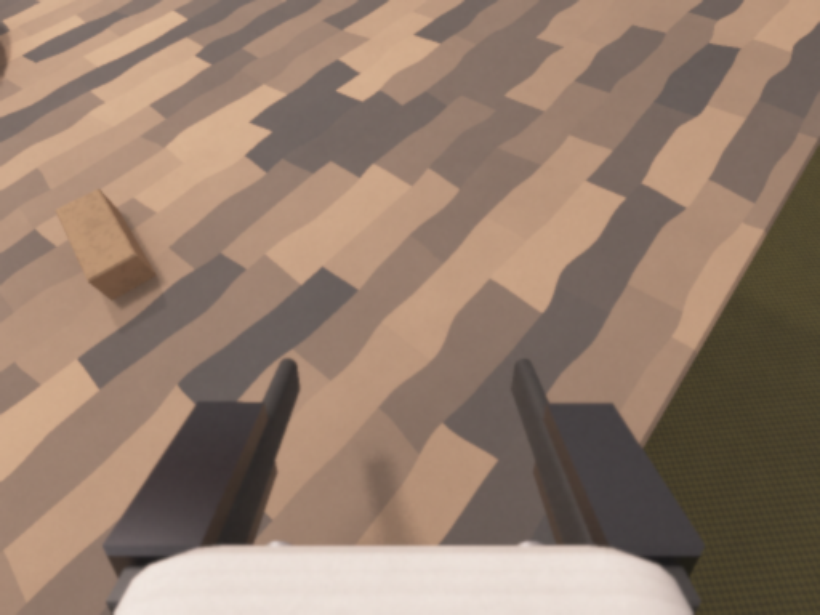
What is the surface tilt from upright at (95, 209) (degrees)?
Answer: roughly 90 deg
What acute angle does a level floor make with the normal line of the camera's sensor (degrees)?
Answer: roughly 59 deg
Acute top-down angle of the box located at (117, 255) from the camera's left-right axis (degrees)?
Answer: roughly 52 deg
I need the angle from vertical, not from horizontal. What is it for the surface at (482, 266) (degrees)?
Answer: roughly 90 deg
